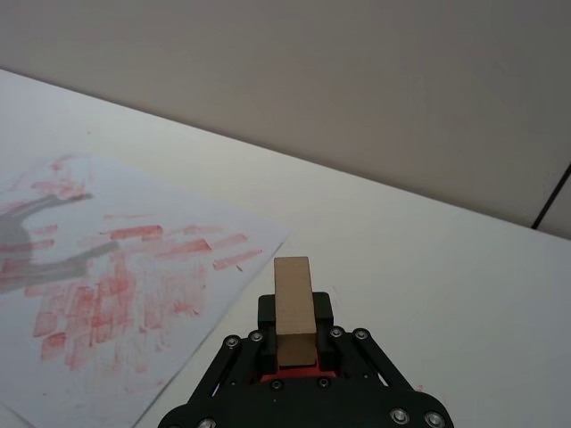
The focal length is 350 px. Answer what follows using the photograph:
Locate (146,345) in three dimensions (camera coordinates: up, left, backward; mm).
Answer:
(-82, 87, -217)

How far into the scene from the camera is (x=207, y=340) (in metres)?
0.22

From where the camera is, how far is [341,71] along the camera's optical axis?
0.37m

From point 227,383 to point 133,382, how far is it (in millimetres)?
112

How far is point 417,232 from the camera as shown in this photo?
0.32m

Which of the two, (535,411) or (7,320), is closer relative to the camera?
(535,411)

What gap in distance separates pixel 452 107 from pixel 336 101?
120mm

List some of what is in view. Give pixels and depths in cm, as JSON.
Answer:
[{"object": "stamp", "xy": [293, 302], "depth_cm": 15.6}]

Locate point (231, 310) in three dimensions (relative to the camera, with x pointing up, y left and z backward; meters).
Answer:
(-0.067, 0.039, -0.243)

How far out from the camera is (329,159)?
0.43 metres

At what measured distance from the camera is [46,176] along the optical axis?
14.20 inches

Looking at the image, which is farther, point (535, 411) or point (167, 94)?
point (167, 94)

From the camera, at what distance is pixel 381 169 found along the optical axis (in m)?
0.41

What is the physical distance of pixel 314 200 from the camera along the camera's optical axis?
13.95 inches

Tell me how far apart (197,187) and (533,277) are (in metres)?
0.31

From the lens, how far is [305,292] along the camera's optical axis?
0.521 feet

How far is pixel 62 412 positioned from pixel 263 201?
223 mm

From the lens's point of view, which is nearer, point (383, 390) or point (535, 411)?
point (383, 390)
